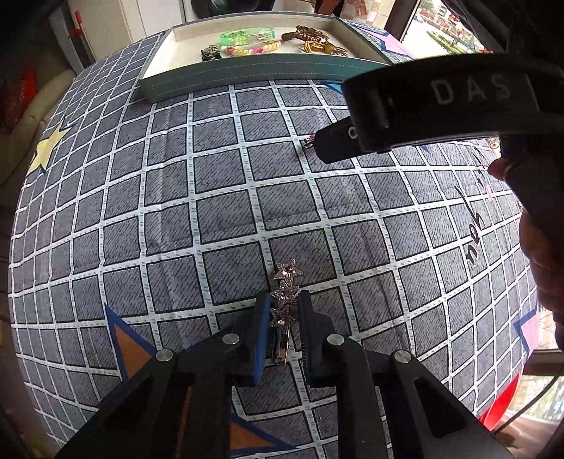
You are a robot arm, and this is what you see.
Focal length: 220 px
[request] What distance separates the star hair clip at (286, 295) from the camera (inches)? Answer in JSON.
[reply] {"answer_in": 5.0}
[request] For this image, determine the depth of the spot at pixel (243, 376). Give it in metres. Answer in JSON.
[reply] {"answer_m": 0.060}
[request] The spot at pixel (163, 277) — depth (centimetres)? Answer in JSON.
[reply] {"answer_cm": 12.6}
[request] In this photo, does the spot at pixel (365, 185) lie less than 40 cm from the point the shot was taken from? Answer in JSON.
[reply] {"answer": true}
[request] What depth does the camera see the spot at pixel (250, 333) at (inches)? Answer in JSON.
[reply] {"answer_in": 3.1}
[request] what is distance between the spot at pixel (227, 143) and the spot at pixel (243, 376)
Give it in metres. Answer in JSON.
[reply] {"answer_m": 0.158}
